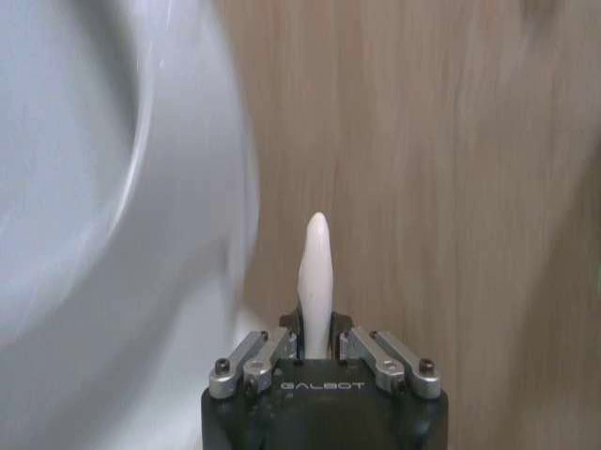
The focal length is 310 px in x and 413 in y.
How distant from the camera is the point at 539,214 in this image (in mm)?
404

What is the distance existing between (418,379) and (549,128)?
16.07 inches

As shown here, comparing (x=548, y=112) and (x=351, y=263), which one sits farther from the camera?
(x=351, y=263)

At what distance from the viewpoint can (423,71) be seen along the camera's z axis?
0.430 meters

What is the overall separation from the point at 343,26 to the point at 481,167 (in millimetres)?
256

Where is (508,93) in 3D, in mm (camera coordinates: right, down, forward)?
(279, -136, 396)

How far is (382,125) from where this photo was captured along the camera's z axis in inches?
18.31

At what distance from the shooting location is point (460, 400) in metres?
0.489

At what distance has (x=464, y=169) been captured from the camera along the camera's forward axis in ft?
1.414

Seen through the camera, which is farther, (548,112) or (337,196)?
(337,196)

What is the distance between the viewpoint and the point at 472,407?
1.587 ft

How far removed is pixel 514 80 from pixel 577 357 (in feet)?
0.989

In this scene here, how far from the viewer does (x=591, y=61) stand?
0.359 metres

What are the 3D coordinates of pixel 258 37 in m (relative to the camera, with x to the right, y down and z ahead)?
(-0.069, -0.250, 0.521)

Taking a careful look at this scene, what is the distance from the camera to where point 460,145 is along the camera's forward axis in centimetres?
42.8

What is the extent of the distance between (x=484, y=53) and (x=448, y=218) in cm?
17.4

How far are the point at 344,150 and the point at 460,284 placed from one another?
0.783 ft

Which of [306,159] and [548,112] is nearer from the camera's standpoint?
[548,112]

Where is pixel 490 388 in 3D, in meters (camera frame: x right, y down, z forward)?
(0.300, 0.185, 0.467)

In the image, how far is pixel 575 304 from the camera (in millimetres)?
406

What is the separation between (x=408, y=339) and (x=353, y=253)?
142 millimetres
